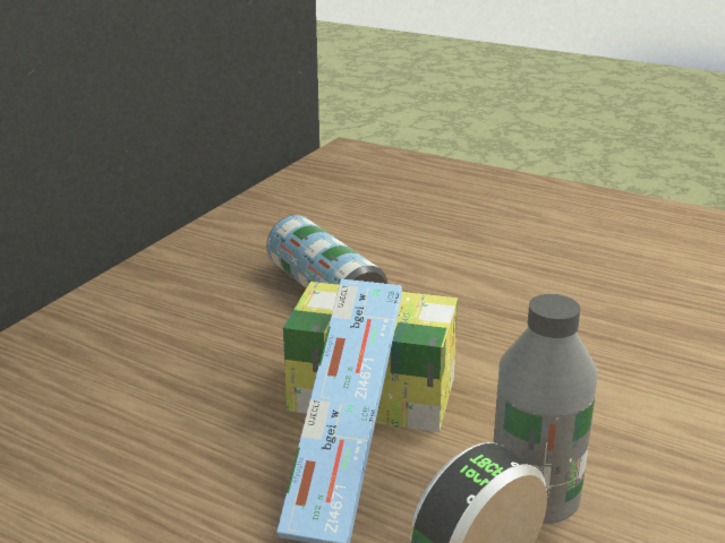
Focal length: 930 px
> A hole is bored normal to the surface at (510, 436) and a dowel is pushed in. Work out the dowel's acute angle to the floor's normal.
approximately 90 deg
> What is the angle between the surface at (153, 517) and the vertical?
approximately 90 deg
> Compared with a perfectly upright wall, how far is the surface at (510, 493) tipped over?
approximately 0 deg
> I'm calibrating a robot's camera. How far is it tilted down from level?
approximately 28 deg
